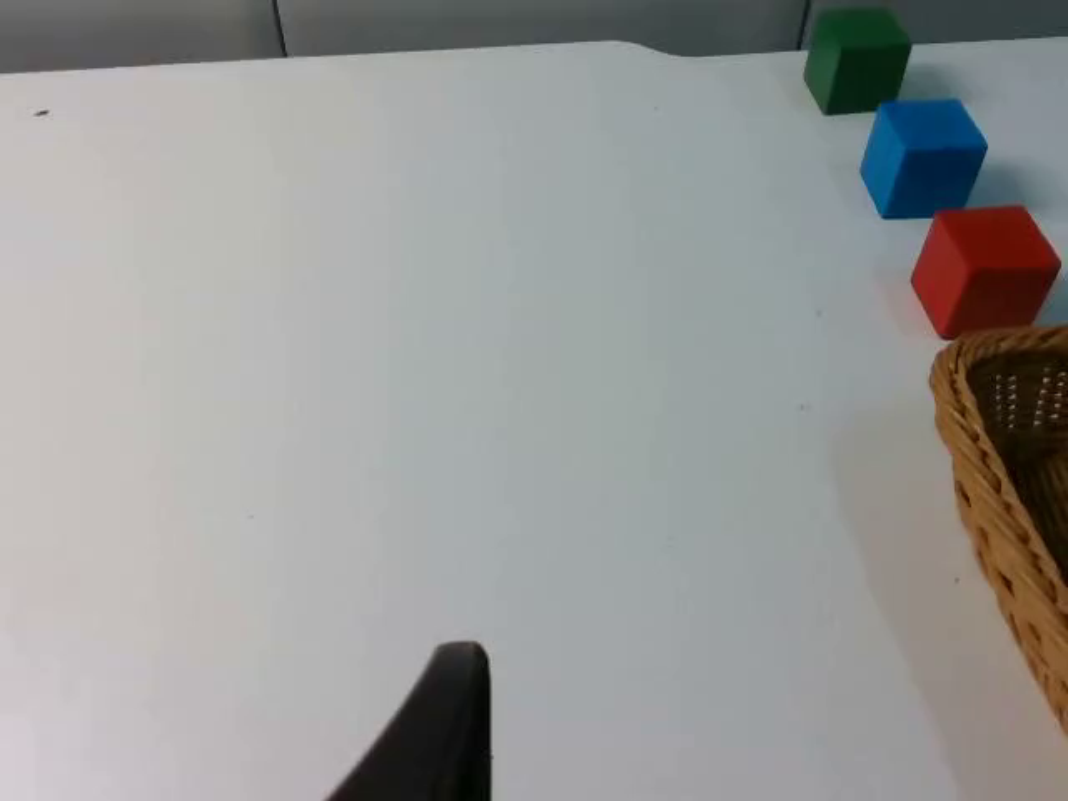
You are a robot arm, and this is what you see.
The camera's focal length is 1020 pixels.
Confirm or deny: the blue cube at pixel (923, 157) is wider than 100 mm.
No.
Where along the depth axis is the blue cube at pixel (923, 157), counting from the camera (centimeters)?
Approx. 59.5 cm.
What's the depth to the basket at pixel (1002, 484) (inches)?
Approx. 16.6 in.
